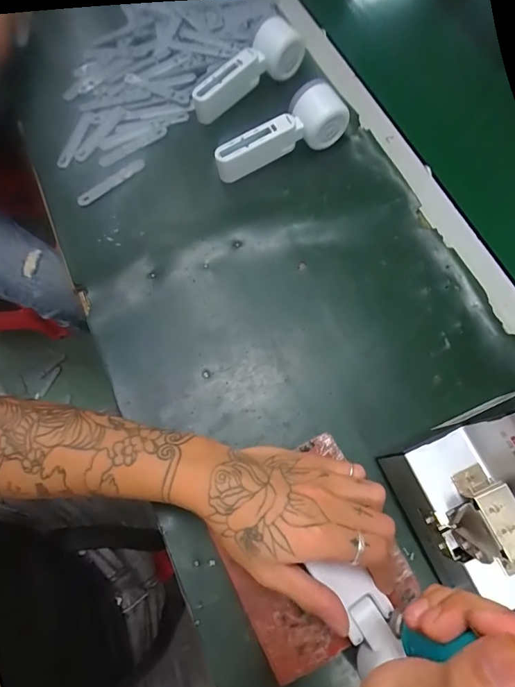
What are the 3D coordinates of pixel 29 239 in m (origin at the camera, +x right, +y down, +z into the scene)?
(-0.394, -0.180, 0.683)

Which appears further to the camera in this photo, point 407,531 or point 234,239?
point 234,239

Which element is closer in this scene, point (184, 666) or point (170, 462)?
point (170, 462)

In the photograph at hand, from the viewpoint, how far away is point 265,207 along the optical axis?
47.4 cm

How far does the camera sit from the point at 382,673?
0.652 feet

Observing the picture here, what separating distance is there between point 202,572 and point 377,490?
0.17 m

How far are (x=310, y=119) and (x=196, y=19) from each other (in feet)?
0.81

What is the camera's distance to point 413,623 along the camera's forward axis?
0.21 meters

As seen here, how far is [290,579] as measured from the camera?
0.28 m

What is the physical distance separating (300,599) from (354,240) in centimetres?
35.6

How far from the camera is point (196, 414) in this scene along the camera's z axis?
1.300ft

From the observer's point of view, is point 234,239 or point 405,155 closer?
point 234,239

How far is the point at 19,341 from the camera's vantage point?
3.908 feet

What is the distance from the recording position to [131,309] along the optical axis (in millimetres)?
416

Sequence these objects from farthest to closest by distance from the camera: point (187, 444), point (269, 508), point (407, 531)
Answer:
point (407, 531)
point (187, 444)
point (269, 508)

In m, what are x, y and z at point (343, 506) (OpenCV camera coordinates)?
(0.062, 0.117, 0.283)

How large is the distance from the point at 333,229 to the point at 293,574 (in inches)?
13.83

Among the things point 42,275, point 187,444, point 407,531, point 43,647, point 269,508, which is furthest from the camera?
point 42,275

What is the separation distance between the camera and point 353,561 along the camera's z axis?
0.26 m

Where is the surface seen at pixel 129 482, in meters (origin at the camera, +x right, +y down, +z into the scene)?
(-0.099, 0.107, 0.304)

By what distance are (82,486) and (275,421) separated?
179 mm

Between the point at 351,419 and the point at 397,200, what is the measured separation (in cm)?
26.9

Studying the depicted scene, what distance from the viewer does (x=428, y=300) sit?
0.44m
